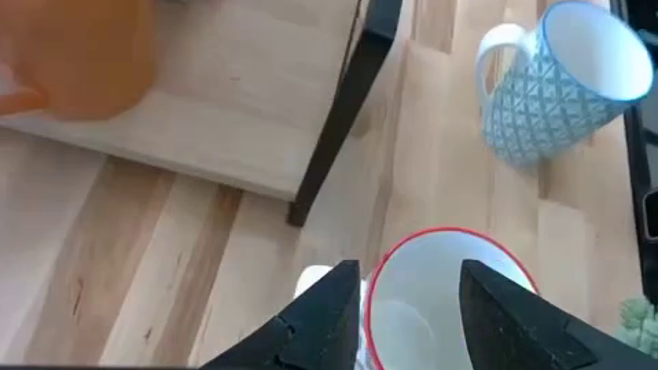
[request] To move the view from the white handle located at column 507, row 35 over to the plain orange ceramic mug located at column 52, row 7, should the camera pan left or right?
[reply] left
[request] A gripper sweeps horizontally across the image from the left edge to the right edge. Which does it pass first, the white handle located at column 507, row 35 or the plain orange ceramic mug located at column 52, row 7?
[reply] the plain orange ceramic mug
